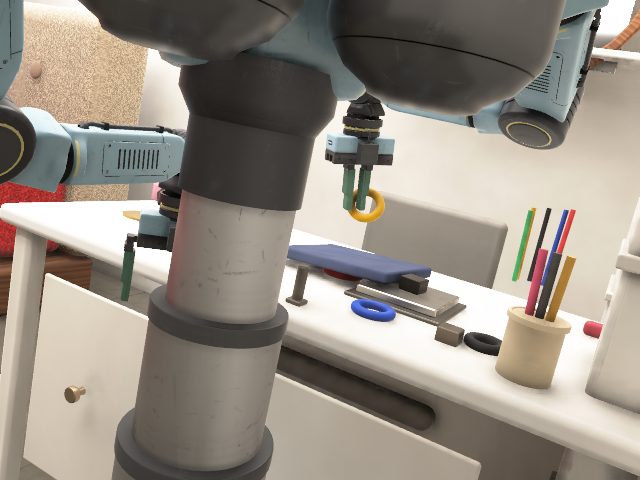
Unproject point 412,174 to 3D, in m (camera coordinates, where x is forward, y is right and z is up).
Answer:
(2.461, 0.384, 0.272)

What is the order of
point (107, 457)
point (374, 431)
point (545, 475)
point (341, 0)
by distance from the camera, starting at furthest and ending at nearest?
point (545, 475)
point (107, 457)
point (374, 431)
point (341, 0)

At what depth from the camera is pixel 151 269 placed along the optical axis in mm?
1017

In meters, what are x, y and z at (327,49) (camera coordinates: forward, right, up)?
(0.441, 0.006, 0.142)

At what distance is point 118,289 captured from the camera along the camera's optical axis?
3163 millimetres

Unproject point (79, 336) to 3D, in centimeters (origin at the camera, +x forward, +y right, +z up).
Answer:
(110.7, -44.9, -18.0)

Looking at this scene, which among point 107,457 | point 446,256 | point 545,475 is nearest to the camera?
point 107,457

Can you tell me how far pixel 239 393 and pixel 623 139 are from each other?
2021 millimetres

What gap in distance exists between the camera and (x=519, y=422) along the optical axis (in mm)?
744

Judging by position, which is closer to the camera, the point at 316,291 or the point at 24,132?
the point at 24,132

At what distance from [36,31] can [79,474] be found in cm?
230.3

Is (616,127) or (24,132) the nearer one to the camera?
(24,132)

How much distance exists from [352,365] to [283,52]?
1.062 metres

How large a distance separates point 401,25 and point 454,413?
44.11 inches

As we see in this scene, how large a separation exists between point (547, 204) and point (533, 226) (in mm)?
96

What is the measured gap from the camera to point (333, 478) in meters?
0.871

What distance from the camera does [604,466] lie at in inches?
31.59

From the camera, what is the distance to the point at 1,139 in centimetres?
56.0

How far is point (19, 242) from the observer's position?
121.7 cm

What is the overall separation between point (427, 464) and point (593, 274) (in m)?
1.620

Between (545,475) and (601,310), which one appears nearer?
(545,475)

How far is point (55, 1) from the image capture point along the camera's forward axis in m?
3.384

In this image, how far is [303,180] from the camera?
48.6 centimetres
